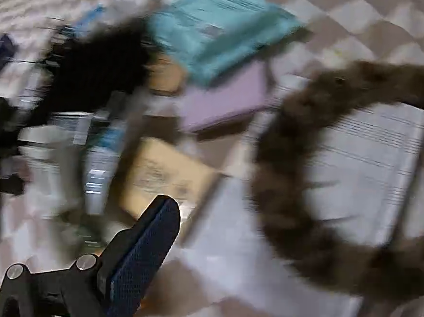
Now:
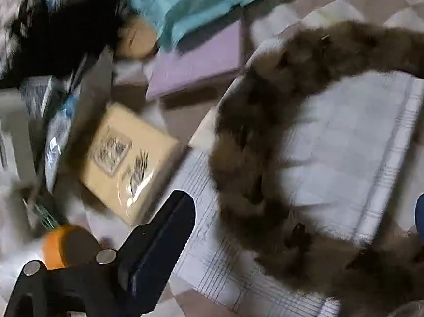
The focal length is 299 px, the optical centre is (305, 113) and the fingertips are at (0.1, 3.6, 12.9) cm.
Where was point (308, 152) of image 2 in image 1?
[328, 176]
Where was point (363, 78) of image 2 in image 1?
[373, 110]
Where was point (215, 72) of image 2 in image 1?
[243, 108]
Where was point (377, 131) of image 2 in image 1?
[386, 157]
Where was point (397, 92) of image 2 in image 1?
[403, 123]
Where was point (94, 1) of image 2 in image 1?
[120, 37]
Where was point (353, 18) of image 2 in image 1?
[365, 58]
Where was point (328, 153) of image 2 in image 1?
[345, 176]
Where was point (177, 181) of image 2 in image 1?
[214, 204]
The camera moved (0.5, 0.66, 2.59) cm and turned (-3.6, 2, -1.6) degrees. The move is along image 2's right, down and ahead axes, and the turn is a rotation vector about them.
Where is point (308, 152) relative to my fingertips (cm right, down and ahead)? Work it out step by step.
Same point in image 1: (328, 176)
Lens distortion: small
With the camera's turn undone = (328, 176) rotated by (3.6, -2, 1.6) degrees = (316, 157)
Disparity in x = 316 − 308 = 8 px, too small to triangulate
Estimated depth ≈ 13.7 cm
Right of the camera = (x − centre x) × depth / focal length = (308 − 305) × 13.7 / 299 = 0.1 cm
Down from the camera = (y − centre y) × depth / focal length = (152 − 113) × 13.7 / 299 = 1.8 cm
Offset = (right, down, depth) − fingertips = (0.1, 1.8, 13.7) − (0.1, 3.6, 12.9) = (0.0, -1.8, 0.8) cm
Would closing now pinch that exact spot? maybe
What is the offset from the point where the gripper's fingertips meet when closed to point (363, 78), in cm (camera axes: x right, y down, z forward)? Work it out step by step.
Same point in image 1: (373, 110)
Lens distortion: too large to triangulate
Estimated depth ≈ 15.3 cm
Right of the camera = (x − centre x) × depth / focal length = (363 − 305) × 15.3 / 299 = 3.0 cm
Down from the camera = (y − centre y) × depth / focal length = (78 − 113) × 15.3 / 299 = -1.8 cm
Offset = (right, down, depth) − fingertips = (3.0, -1.8, 15.3) − (0.1, 3.6, 12.9) = (2.9, -5.4, 2.4) cm
Would closing now pinch that exact spot? no
